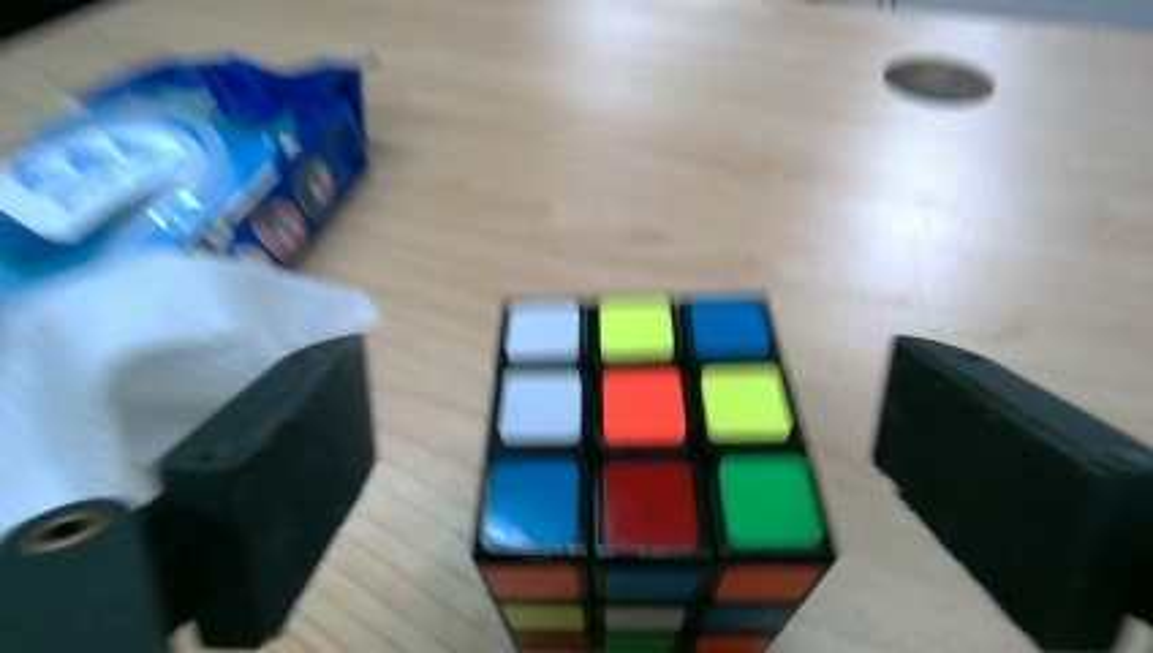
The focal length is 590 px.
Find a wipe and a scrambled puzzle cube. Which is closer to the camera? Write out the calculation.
Wipe: at (145, 336), depth ≈ 14.1 cm
Scrambled puzzle cube: at (654, 545), depth ≈ 8.9 cm
Comparison: 8.9 < 14.1
Closer: scrambled puzzle cube
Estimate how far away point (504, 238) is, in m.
0.235
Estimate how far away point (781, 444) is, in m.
0.099
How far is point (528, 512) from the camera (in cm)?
9.3
